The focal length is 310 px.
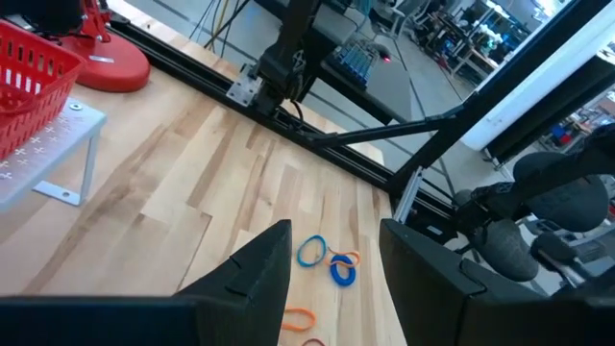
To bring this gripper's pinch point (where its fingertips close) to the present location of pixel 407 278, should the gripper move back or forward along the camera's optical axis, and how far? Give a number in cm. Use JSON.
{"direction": "back", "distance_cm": 2.6}

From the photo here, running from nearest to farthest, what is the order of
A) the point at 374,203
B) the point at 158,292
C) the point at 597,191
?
the point at 158,292 → the point at 374,203 → the point at 597,191

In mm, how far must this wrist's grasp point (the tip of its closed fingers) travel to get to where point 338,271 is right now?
429

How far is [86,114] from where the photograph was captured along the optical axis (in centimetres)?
29.2

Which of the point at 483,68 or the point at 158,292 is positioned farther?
the point at 483,68

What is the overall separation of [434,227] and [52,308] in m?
0.870

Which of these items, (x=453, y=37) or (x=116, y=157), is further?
(x=453, y=37)

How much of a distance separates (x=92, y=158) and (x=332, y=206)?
0.409 m

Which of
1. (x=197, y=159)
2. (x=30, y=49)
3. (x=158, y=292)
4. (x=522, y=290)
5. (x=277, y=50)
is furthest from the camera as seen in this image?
(x=277, y=50)

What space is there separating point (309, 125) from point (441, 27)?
5.208 meters

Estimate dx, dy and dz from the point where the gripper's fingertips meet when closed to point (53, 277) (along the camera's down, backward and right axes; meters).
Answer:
(0.083, -0.200, -0.269)

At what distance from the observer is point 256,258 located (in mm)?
74

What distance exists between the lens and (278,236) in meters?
0.087

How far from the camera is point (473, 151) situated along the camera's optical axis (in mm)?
4252

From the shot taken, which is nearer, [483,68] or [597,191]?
[597,191]

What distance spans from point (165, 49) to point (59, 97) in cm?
45.5

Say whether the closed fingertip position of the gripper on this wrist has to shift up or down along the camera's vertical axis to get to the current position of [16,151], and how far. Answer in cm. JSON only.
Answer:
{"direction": "up", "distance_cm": 3.8}

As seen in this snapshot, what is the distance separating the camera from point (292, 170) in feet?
2.063

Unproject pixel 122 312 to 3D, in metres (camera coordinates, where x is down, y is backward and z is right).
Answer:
(0.015, -0.034, -0.021)

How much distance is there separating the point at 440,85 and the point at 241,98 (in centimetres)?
468.9

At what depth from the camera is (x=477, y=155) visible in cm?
421.9

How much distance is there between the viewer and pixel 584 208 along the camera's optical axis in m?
1.339

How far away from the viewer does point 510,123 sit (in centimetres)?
395.0

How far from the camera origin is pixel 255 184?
54.7cm

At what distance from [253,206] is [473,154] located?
431.1 centimetres

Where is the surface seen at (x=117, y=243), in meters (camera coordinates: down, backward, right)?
(0.079, -0.363, -0.226)

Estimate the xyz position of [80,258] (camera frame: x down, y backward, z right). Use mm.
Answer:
(89, -333, -248)
